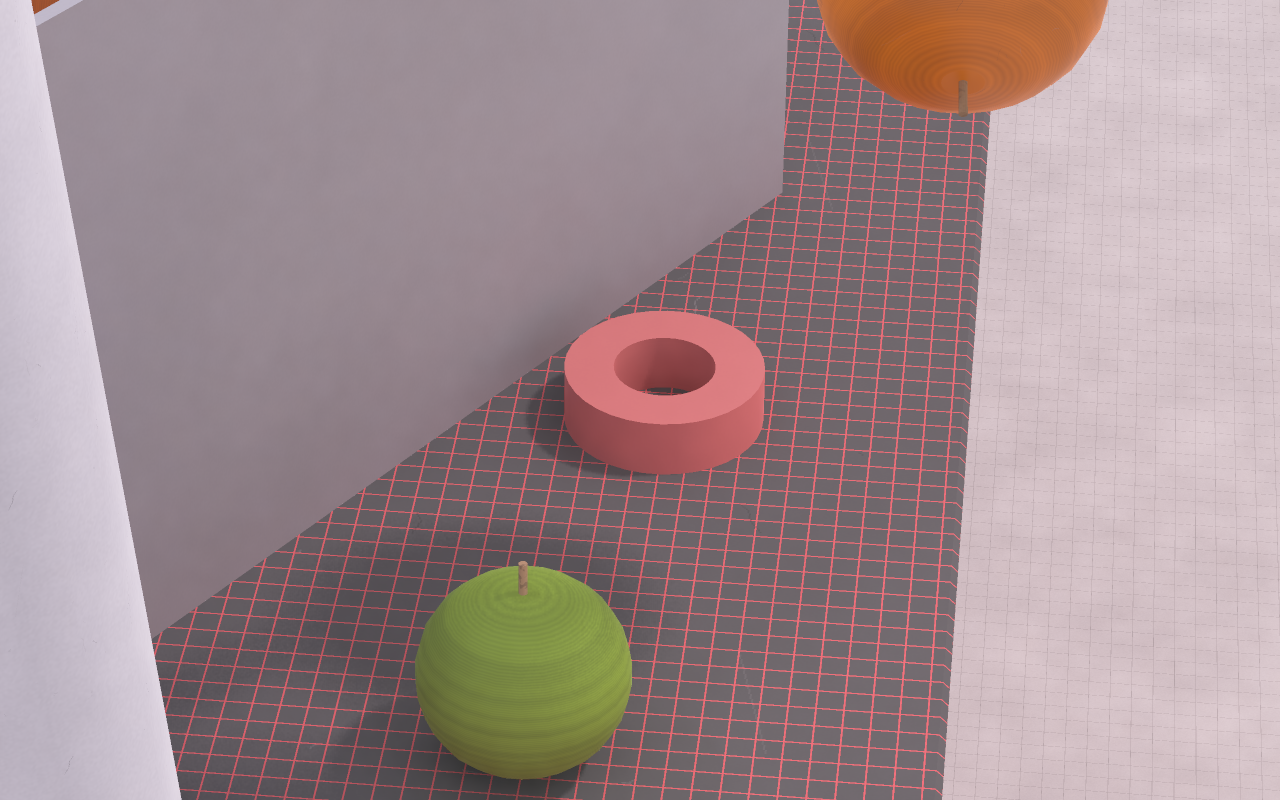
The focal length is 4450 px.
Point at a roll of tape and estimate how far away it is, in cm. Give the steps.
Pixel: (659, 420)
Opposite edges: (564, 392), (763, 392)
Apparent size = 763 - 564 = 199 px
True size ≈ 6.2 cm
Depth = focal length · true size / apparent size = 4450 · 6.2 / 199 = 138.6 cm
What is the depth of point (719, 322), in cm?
141.5
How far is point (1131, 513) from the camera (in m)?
2.490
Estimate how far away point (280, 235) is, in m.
1.288
